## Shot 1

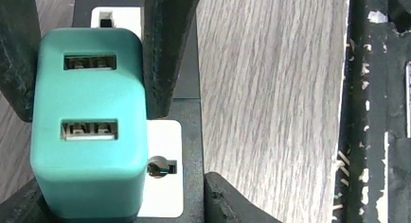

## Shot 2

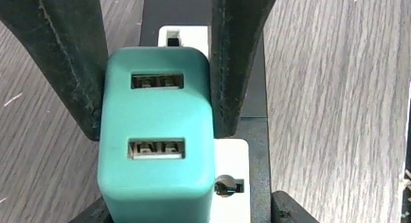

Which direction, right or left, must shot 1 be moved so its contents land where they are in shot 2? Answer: Right.
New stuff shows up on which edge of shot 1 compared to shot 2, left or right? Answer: Right.
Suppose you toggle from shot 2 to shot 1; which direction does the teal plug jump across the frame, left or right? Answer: Left.
